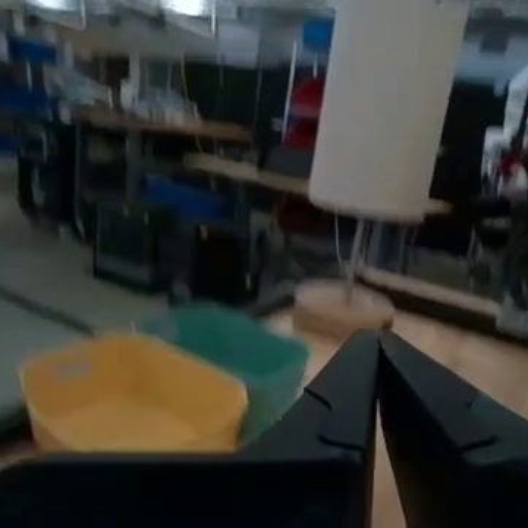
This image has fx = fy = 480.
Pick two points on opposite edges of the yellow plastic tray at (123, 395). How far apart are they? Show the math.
True size ≈ 16.4 cm
Edges: (24, 393), (245, 393)
Size in the image = 245 - 24 = 221 px
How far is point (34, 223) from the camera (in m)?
3.877
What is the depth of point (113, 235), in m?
2.941
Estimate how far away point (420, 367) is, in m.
0.085
